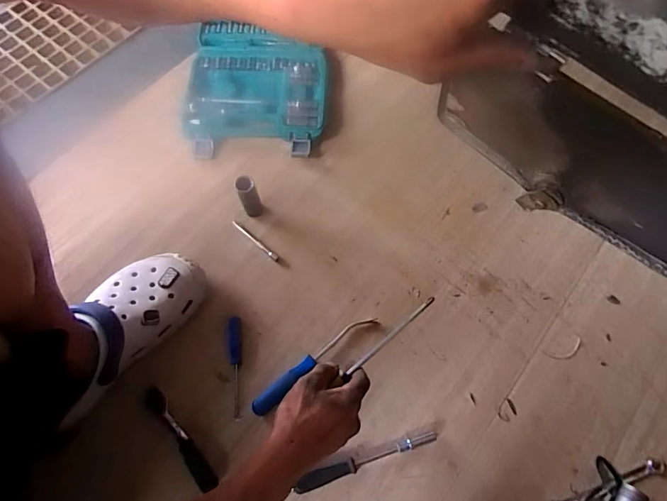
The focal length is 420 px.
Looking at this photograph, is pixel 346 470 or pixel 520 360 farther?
pixel 520 360

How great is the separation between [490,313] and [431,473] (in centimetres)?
22.5

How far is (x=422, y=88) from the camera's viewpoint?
73.2cm

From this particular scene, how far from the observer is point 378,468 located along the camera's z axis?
0.50 metres

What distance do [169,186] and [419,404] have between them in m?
0.51

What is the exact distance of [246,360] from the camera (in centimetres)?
56.9

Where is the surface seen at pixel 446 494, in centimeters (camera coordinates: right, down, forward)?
(13.5, 29.1, 49.7)

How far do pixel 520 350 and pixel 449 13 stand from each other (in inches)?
18.84

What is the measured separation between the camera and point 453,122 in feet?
1.24

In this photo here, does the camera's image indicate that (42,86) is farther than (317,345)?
Yes

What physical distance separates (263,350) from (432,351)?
23.1 cm

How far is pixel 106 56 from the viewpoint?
2.599ft

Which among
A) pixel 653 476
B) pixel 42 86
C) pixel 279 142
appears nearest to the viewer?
pixel 653 476

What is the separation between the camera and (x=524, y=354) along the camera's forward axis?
0.56 meters

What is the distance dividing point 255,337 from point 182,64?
1.732ft

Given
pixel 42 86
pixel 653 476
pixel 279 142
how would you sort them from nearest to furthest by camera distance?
1. pixel 653 476
2. pixel 279 142
3. pixel 42 86

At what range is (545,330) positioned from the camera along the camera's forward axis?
0.58 meters

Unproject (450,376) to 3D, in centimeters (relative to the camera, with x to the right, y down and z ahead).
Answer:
(15.5, 16.7, 55.0)

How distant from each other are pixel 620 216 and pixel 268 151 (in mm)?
514

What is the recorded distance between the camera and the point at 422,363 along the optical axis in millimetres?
560

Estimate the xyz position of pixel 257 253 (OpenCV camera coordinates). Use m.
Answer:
(-0.115, 0.005, 0.632)

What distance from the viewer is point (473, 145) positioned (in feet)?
1.25
